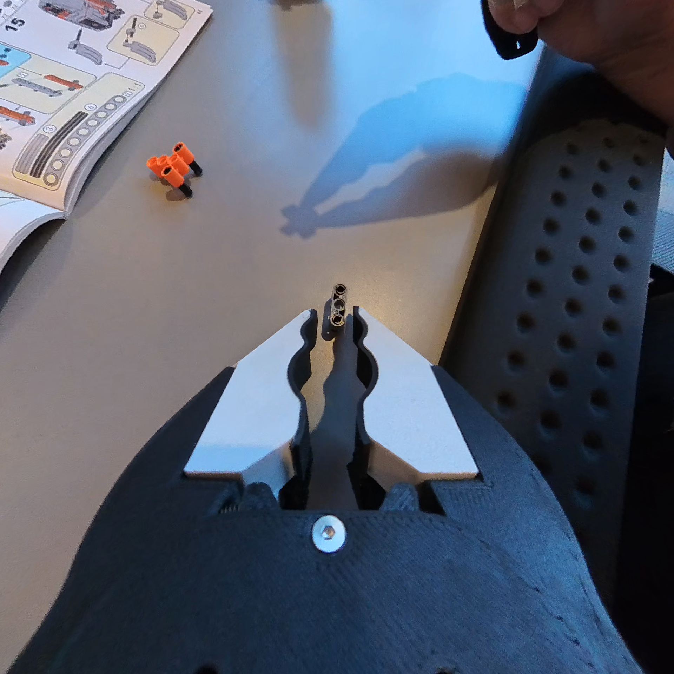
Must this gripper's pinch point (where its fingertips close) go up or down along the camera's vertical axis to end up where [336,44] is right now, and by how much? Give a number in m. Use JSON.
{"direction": "up", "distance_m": 0.202}

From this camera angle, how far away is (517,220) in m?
0.165

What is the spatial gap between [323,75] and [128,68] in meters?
0.125

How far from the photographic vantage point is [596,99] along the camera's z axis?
19.8cm

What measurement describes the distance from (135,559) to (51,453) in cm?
11.8

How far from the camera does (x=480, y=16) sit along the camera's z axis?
237mm

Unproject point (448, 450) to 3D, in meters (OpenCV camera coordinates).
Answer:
(0.027, 0.027, 0.068)

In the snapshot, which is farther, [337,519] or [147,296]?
[147,296]

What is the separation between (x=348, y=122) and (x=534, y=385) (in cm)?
19.9

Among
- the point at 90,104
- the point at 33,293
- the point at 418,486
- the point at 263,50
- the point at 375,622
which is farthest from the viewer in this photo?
the point at 263,50

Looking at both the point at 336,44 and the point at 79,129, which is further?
the point at 336,44

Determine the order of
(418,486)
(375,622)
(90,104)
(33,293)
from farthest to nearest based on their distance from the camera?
1. (90,104)
2. (33,293)
3. (418,486)
4. (375,622)

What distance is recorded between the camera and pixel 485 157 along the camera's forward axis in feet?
0.655

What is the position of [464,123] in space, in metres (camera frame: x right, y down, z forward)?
(0.093, -0.155, 0.205)

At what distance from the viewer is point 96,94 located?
0.166 m

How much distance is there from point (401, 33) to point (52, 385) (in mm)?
329

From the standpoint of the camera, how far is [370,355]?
100mm

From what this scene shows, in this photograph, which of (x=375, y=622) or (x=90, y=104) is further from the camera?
(x=90, y=104)

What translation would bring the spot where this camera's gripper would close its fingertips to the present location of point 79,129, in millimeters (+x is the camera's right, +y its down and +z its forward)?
(-141, -99, 3)

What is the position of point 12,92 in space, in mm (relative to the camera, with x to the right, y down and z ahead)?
(-182, -137, 158)

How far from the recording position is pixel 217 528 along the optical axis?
0.167 feet

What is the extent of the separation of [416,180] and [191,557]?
213mm

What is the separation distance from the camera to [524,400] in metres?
0.137

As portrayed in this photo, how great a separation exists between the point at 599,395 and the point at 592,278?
2.57 inches

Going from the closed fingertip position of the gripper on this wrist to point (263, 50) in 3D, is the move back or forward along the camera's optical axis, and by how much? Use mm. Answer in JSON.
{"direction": "forward", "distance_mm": 46}

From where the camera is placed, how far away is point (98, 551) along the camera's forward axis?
0.169ft

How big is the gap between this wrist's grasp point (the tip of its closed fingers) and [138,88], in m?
0.185
